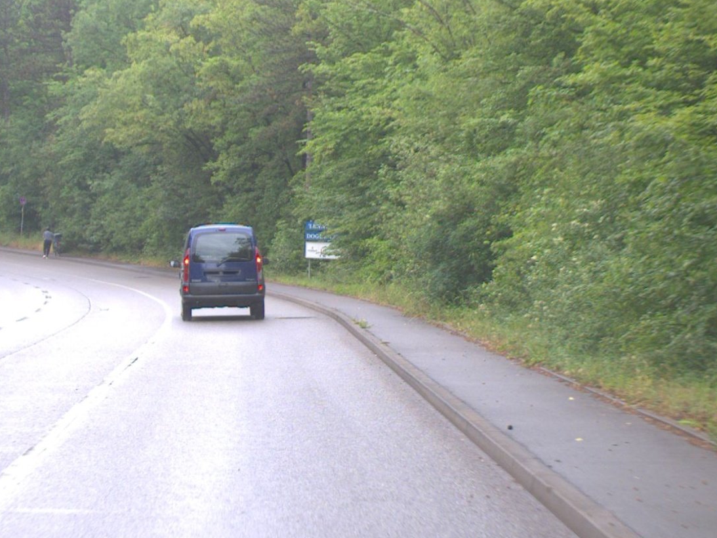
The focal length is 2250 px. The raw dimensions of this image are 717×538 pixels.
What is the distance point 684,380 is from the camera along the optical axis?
20.5 m

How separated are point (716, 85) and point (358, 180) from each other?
40510 millimetres

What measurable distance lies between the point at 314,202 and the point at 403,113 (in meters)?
21.7

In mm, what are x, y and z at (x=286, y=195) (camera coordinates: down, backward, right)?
(-2582, -78968, -2505)

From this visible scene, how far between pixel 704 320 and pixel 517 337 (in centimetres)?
877

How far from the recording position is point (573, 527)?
11965 mm

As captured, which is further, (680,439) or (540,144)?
(540,144)

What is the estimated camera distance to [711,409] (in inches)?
686

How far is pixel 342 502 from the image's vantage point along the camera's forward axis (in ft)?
42.9

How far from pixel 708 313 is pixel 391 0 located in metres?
42.4

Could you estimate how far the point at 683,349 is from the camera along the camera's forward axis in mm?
20921

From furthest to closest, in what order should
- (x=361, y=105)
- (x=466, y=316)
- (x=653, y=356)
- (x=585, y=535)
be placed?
(x=361, y=105) > (x=466, y=316) > (x=653, y=356) > (x=585, y=535)

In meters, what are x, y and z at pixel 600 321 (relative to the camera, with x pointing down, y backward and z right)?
(0.57, -24.80, 2.66)

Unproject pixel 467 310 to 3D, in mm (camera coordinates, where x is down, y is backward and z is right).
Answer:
(699, -38380, 1854)

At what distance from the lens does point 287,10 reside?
2947 inches

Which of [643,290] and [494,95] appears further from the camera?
[494,95]

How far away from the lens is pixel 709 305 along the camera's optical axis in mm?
22504

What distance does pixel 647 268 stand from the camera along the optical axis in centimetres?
2376

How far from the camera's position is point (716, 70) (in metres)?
27.1

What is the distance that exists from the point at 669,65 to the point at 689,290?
23.2ft

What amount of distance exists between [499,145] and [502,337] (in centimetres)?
1295

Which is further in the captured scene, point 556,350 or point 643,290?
point 556,350

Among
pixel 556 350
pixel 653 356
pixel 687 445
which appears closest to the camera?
pixel 687 445
